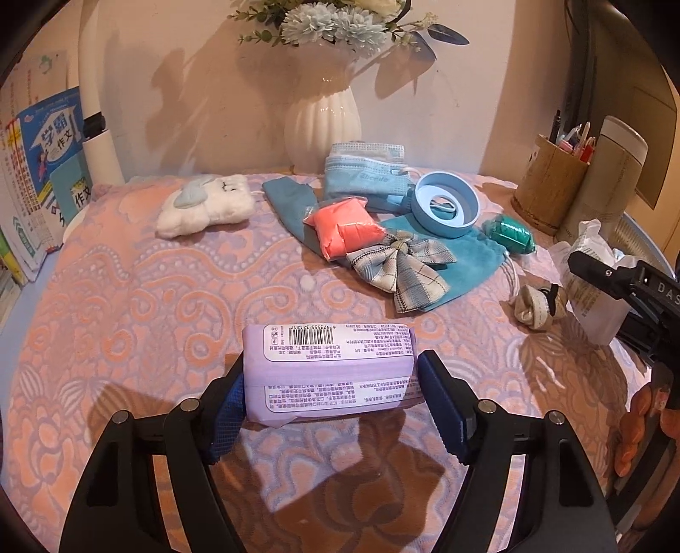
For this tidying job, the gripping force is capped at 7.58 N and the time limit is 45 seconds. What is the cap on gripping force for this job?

7.58 N

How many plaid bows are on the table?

There is one plaid bow on the table.

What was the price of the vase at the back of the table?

Can't tell from the photo.

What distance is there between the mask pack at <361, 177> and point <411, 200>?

52 millimeters.

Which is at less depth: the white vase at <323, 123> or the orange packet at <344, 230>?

The orange packet.

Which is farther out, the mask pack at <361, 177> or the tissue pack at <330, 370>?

The mask pack.

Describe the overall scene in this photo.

A table covered with a pink and orange patterned cloth holds a mix of small items, including face masks, a blue ring-shaped object and a soft white object. Flowers in a vase stand at the back, with books on the left and a pen holder on the right. In the foreground, the jaws of a black gripper are on either side of a purple package.

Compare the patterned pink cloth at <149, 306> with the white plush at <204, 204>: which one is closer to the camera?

The patterned pink cloth.

